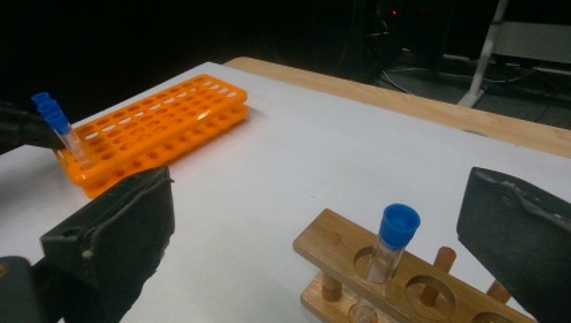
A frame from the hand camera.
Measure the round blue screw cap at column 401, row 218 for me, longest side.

Roughly 2.1 cm

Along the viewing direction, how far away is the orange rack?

Roughly 36.4 cm

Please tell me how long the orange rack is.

Roughly 24.0 cm

